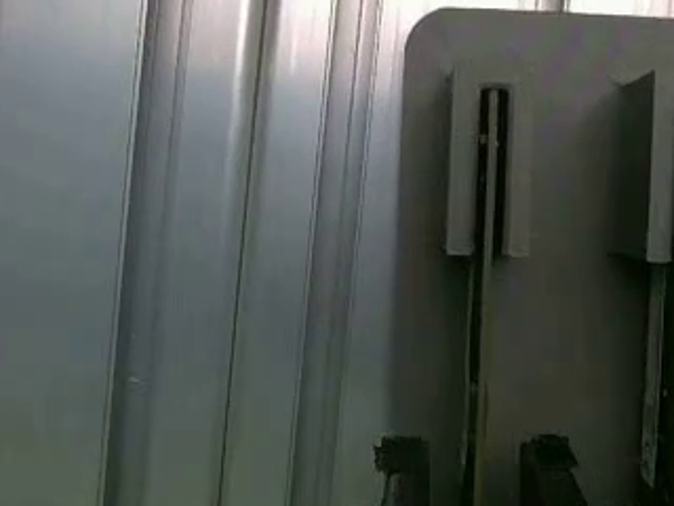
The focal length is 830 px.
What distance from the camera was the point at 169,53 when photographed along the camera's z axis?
18.1 centimetres

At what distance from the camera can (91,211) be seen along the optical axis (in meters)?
0.184

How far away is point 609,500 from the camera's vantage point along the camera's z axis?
6.62 inches

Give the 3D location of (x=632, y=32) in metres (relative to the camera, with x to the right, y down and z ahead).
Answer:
(0.061, -0.046, 0.164)

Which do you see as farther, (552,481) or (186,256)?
(186,256)

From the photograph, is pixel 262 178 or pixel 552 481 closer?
pixel 552 481

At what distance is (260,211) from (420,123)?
3.9cm

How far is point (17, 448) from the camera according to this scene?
7.41 inches

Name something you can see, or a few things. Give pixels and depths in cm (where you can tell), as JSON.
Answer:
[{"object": "counter", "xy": [17, 216], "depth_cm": 18.5}, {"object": "ram", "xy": [487, 321]}]

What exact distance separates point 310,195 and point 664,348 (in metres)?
0.079

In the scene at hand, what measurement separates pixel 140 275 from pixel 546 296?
86 millimetres

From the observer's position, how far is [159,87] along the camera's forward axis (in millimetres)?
182

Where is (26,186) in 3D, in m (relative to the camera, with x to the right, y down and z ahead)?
(-0.066, -0.014, 0.185)

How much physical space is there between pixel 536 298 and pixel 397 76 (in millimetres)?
55

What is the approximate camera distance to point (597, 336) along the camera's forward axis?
0.167 meters

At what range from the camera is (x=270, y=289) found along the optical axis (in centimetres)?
18.1

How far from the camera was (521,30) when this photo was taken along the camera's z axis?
0.166m
